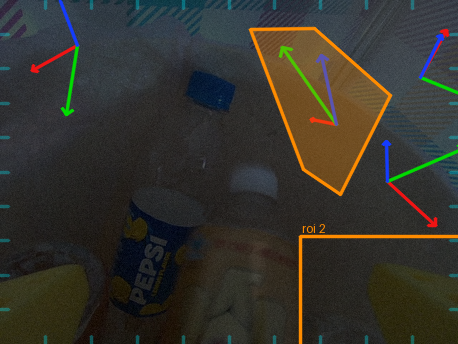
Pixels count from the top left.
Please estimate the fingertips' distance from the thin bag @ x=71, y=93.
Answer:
12 cm
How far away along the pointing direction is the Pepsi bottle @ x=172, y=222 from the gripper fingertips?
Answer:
8 cm
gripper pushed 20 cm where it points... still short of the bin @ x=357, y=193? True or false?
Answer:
False
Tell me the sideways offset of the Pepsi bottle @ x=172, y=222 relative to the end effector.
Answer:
Left: 3 cm
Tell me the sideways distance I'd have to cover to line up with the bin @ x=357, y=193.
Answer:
Right: 9 cm
